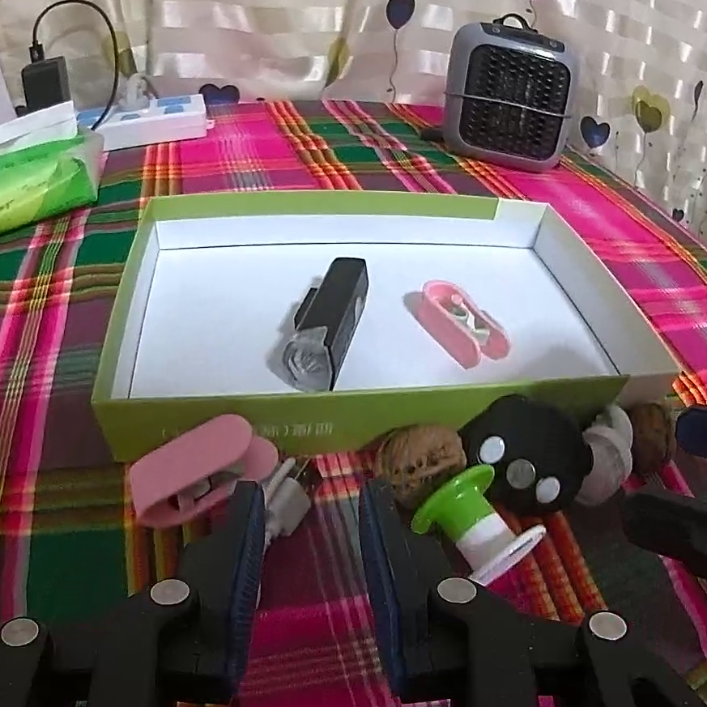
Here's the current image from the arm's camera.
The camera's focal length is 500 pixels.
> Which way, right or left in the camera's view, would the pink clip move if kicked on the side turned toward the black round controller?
left
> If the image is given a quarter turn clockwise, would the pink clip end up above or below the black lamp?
above
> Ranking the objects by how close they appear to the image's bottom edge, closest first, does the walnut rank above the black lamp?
yes
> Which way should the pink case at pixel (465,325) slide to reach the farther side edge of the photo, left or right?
left
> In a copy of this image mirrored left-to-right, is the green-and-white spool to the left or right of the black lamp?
left
